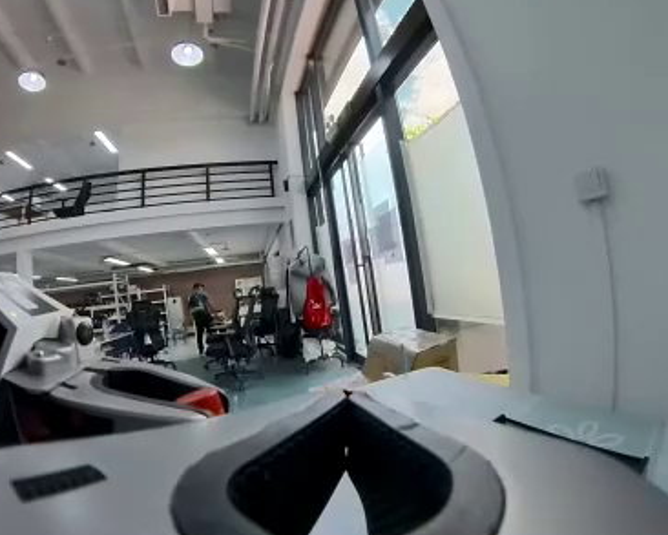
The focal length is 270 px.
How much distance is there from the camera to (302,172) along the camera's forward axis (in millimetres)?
4494

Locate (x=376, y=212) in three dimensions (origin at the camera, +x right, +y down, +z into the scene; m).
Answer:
(0.377, -0.486, 2.383)

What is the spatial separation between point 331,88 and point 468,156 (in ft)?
9.830

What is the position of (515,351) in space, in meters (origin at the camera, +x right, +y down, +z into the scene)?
(0.641, 0.303, 0.842)

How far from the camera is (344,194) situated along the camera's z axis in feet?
9.834

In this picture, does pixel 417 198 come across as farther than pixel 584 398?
Yes

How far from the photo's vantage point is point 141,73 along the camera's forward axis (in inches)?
172.59

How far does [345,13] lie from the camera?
275.1cm

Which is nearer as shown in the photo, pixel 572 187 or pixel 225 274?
pixel 572 187

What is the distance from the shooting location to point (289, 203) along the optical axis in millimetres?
4658

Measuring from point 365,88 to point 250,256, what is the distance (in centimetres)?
506.2

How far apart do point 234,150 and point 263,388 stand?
4520mm

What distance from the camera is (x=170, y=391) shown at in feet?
0.645

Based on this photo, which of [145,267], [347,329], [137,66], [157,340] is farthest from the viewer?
[145,267]

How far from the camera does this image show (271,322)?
4532 mm

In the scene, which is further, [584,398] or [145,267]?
[145,267]

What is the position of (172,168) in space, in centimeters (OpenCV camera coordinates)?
(-312.2, -187.3, 475.7)

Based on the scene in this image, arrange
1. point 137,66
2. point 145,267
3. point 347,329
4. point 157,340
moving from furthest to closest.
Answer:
point 145,267 → point 137,66 → point 157,340 → point 347,329

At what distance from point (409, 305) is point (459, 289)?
53.7cm

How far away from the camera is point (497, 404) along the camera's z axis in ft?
1.887

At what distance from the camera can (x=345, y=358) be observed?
3390 mm

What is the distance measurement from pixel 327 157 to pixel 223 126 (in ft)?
11.190

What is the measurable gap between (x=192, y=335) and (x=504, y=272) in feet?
23.292
